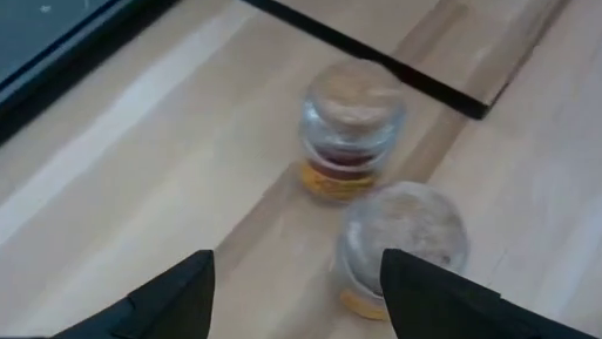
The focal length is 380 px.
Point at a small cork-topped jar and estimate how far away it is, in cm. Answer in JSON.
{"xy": [353, 106], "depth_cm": 13.5}
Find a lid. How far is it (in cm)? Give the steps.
Pixel: (404, 218)
Edges: (344, 251), (461, 218)
Apparent size = √((461 − 344)² + (251 − 218)²) = 122 px
Physical size ≈ 3.7 cm
Distance from the camera = focal length × physical size ÷ apparent size = 380 × 3.7 ÷ 122 = 11.5 cm
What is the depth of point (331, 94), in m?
0.138
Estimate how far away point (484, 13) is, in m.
0.232
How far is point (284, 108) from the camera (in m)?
0.212
